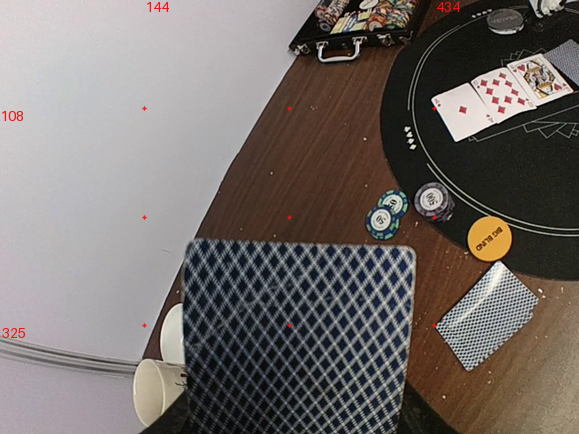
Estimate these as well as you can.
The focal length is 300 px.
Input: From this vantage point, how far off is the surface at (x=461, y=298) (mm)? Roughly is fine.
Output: approx. 278mm
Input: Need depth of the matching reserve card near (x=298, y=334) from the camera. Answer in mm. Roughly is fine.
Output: approx. 66mm
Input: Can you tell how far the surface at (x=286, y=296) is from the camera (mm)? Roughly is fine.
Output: approx. 67mm
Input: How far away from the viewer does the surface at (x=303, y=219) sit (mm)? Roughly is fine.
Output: approx. 447mm
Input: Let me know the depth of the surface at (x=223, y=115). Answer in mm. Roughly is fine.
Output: approx. 584mm
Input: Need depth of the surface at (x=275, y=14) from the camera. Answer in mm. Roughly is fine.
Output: approx. 570mm
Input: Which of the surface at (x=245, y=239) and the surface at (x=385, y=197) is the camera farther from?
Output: the surface at (x=245, y=239)
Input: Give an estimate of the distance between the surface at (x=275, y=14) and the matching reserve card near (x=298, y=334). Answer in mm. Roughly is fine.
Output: approx. 710mm
